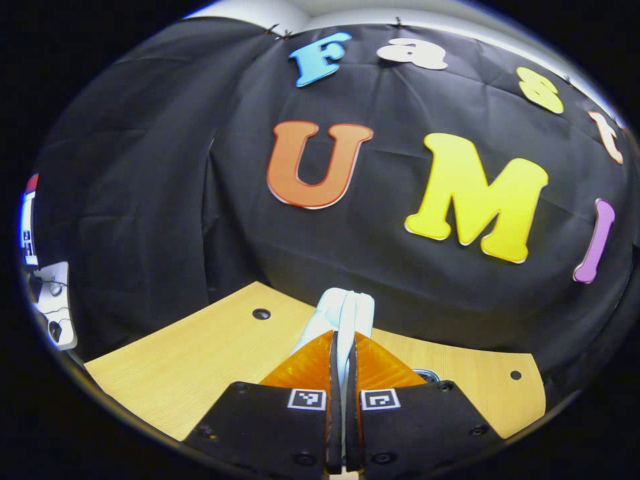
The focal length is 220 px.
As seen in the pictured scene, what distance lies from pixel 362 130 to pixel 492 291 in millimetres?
569

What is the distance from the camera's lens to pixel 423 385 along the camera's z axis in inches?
2.29

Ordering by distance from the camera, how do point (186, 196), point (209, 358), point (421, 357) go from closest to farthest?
point (209, 358)
point (421, 357)
point (186, 196)

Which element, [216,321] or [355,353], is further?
[216,321]

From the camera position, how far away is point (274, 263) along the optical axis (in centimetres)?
64.2

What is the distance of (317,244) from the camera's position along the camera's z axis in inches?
22.25

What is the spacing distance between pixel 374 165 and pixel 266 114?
0.422 m

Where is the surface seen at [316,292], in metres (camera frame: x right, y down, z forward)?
(-0.013, 0.174, 0.603)

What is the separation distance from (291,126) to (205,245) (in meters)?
0.547

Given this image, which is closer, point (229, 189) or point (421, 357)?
point (421, 357)

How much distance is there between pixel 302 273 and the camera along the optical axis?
1.988 ft

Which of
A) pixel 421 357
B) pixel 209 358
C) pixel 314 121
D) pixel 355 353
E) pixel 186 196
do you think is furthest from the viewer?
pixel 186 196

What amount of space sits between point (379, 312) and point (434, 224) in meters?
0.303

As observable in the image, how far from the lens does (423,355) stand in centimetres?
43.9

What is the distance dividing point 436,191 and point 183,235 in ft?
2.624

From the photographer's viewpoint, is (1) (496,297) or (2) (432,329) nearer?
(1) (496,297)

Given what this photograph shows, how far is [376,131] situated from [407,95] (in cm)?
15.6

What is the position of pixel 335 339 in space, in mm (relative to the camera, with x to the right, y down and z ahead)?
(8, 72, 123)

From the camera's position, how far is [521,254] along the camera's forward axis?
332mm

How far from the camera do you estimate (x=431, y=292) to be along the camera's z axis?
452mm

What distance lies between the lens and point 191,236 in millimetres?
670

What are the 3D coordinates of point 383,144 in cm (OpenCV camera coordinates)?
(14.6, -26.7, 45.1)

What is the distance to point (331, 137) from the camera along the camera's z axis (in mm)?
503
